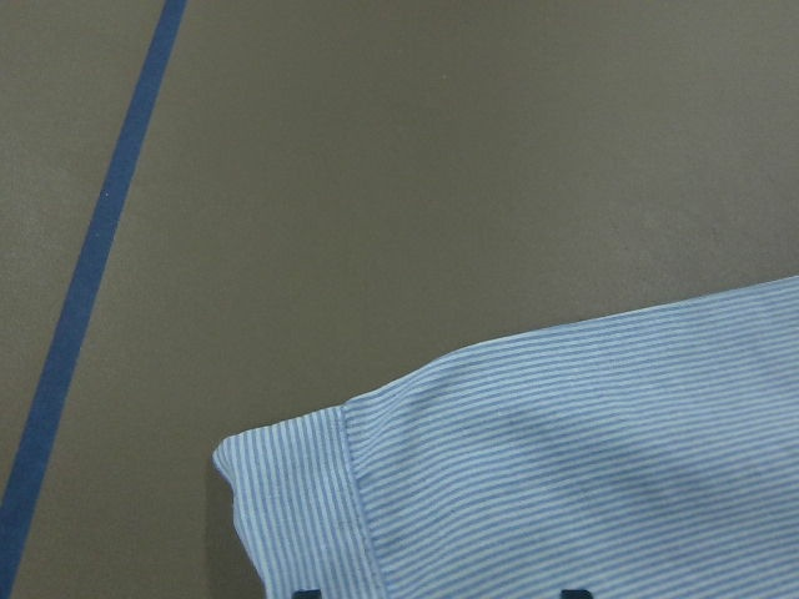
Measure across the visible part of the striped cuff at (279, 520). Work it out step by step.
Real size ~ 3.5 cm
Edge pixels: (237, 530), (357, 502)
Size in pixels = sqrt((357 - 237)**2 + (530 - 502)**2) = 123 px
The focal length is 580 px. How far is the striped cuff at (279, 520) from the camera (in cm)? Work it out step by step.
Distance = focal length * real size / size in pixels = 580 * 3.5 / 123 = 16.5 cm
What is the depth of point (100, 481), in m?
0.178
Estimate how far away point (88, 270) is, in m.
0.211
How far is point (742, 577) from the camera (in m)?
0.177
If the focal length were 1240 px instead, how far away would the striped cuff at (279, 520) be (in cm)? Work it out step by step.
Distance = focal length * real size / size in pixels = 1240 * 3.5 / 123 = 35.3 cm
